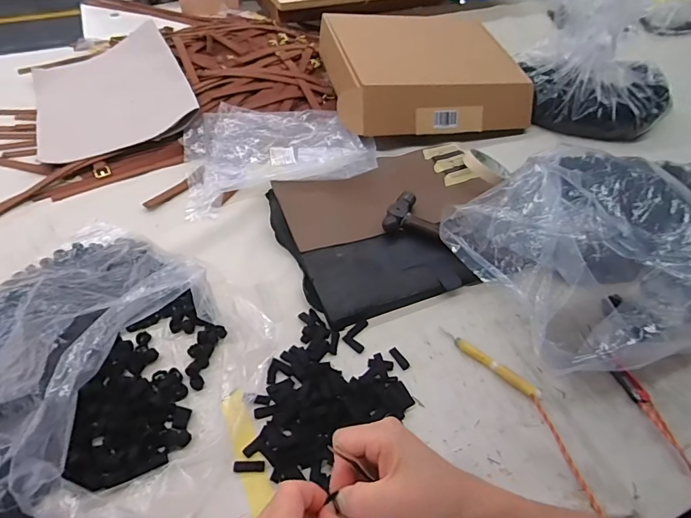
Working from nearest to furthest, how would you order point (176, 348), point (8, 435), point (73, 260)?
point (8, 435)
point (176, 348)
point (73, 260)

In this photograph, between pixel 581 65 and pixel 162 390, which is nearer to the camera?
pixel 162 390

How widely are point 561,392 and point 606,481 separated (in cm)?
9.7

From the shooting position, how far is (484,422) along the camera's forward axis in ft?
1.497

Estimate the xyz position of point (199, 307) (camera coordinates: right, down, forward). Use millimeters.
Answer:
(-161, 53, 467)

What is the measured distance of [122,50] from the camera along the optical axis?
0.894m

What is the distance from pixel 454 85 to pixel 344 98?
23.1 cm

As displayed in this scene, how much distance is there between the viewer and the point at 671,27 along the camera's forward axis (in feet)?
4.654

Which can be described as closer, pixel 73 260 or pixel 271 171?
pixel 73 260

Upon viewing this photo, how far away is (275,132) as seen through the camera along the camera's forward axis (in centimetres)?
76.4

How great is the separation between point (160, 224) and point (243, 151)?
7.63 inches

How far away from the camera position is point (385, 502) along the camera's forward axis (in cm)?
27.8

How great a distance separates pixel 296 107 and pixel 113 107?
338 millimetres

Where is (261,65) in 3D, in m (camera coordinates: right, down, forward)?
(-0.176, -0.404, 0.886)

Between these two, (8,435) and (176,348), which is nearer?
(8,435)

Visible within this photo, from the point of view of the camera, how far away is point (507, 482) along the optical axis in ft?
1.364

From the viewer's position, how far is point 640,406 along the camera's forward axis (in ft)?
1.580

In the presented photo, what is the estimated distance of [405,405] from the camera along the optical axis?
1.499 ft

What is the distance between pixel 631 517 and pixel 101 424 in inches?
20.69

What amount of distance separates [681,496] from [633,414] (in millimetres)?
83

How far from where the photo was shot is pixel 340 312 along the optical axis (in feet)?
1.691

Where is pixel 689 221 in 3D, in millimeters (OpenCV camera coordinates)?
(432, -47, 530)

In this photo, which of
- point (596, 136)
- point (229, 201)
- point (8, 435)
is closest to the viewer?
point (8, 435)
